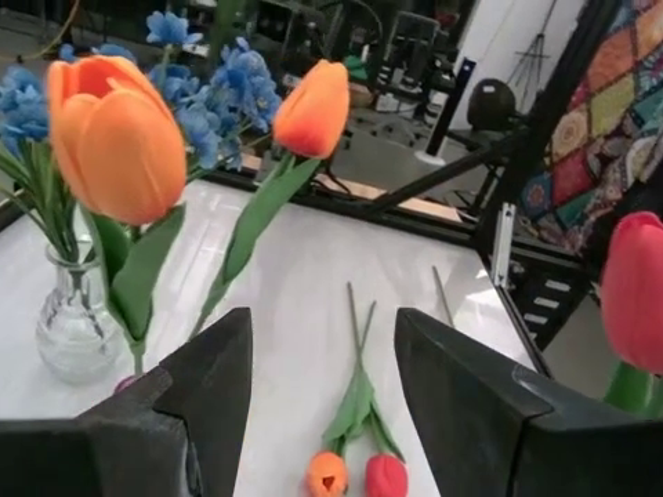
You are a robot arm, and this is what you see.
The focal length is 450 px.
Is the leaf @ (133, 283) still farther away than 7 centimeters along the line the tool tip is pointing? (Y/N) N.
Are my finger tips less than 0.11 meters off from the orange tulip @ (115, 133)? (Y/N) Y.
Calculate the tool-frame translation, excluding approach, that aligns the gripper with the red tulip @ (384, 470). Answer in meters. Right 0.076 meters; down 0.253 meters.
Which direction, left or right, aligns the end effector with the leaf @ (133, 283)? Left.
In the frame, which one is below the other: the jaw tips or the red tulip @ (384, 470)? The red tulip @ (384, 470).
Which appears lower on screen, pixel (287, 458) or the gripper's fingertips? Pixel (287, 458).
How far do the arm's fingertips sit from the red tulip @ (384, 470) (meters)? 0.332 meters.
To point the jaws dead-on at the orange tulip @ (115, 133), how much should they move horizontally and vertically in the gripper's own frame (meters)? Left 0.049 meters; up 0.046 meters.
